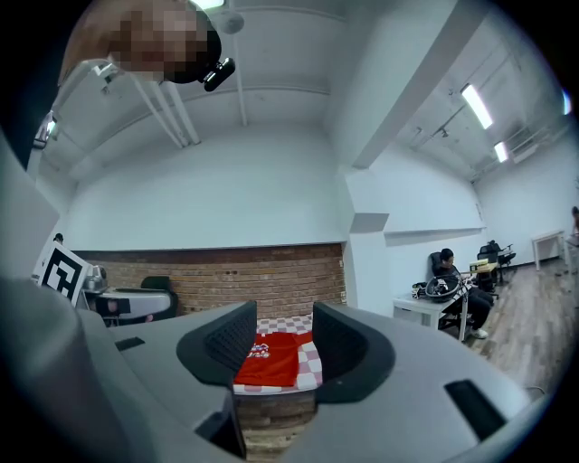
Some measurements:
I want to know how far point (312, 188) is from the brick wall at (272, 281). Tell me briefly. Answer: Best guess: 98.7 centimetres.
distance from camera to the brick wall at (272, 281)? Tell me briefly. Answer: I'd estimate 121.6 centimetres.
Is point (278, 130) nearer the camera than point (283, 314), or is it the reverse? Tell me briefly. Answer: That would be point (283, 314).
Find the real distance, not the image one, between point (278, 130) and point (251, 312). Tell me briefly. Answer: Best guess: 198.2 centimetres.
For my depth test, please say which of point (190, 290) and point (315, 149) is the farther object. Tell me briefly. Answer: point (315, 149)
